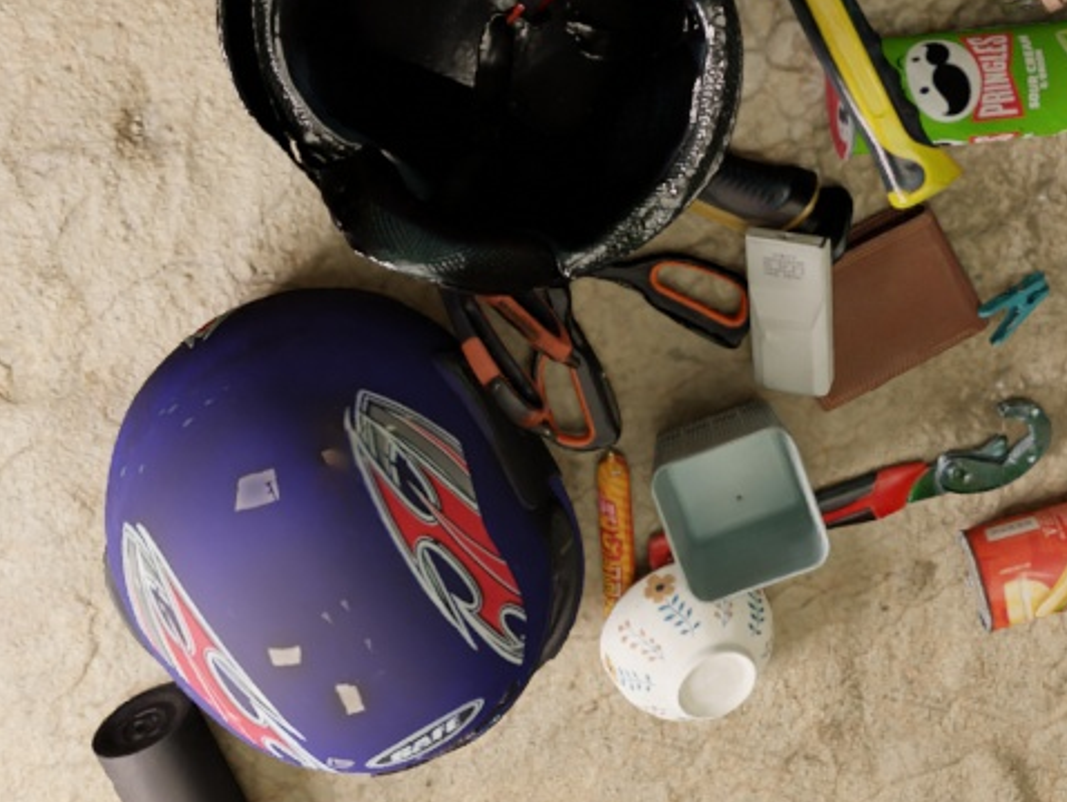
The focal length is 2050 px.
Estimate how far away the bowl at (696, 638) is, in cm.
130.5
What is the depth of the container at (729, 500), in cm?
124.9
